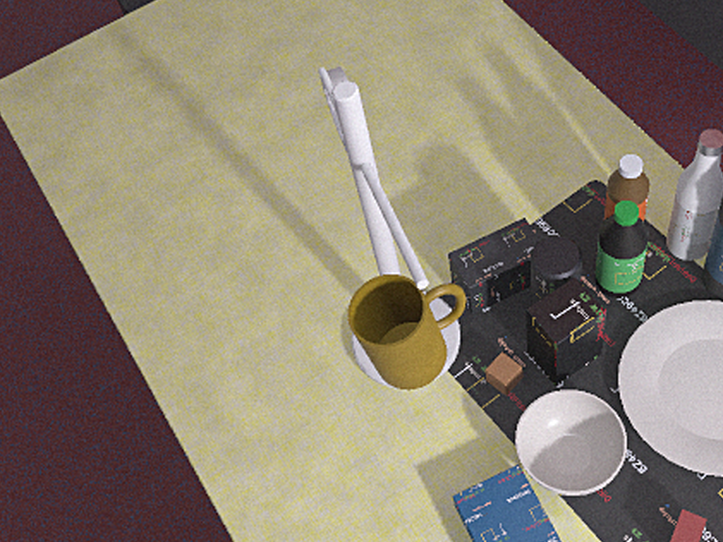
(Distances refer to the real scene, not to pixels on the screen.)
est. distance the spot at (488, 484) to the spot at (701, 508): 0.26 m
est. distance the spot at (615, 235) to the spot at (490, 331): 0.22 m
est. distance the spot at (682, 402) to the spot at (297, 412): 0.50 m
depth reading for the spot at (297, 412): 1.32 m
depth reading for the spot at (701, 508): 1.17 m
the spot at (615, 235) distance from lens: 1.23 m
